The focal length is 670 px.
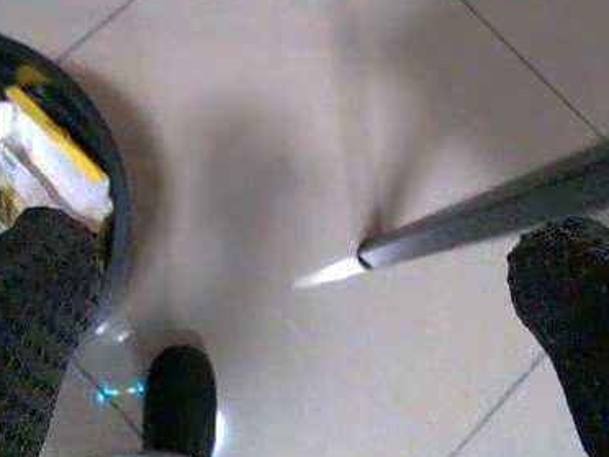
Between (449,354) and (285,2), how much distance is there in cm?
40.6

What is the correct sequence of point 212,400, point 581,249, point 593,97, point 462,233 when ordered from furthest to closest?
point 593,97, point 212,400, point 462,233, point 581,249

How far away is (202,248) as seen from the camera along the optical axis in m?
0.666

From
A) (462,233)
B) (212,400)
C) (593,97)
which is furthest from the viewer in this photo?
(593,97)

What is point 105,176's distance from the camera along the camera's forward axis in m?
0.481

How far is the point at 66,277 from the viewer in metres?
0.091

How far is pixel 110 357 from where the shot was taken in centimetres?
64.9

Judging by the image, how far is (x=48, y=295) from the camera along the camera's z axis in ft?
0.278

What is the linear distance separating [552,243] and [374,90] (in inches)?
24.42

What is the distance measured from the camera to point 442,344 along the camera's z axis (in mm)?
684

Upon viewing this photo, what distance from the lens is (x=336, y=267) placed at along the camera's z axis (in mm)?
679

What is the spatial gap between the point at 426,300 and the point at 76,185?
37.0cm

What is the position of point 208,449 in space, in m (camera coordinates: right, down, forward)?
(-0.089, 0.204, 0.627)

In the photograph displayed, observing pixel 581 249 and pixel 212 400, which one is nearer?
pixel 581 249

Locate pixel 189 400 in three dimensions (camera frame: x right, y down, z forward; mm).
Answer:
(-107, 158, 621)

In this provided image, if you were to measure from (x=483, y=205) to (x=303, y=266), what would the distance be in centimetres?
30.1

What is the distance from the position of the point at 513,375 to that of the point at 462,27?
1.225 ft

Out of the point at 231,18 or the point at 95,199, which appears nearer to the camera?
the point at 95,199

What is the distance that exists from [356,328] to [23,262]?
60.9cm

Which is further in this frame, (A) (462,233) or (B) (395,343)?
(B) (395,343)

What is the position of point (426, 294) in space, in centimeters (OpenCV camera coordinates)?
(12.3, 6.5, 68.6)

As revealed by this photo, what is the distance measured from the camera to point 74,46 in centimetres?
67.6

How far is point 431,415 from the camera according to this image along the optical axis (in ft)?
2.219
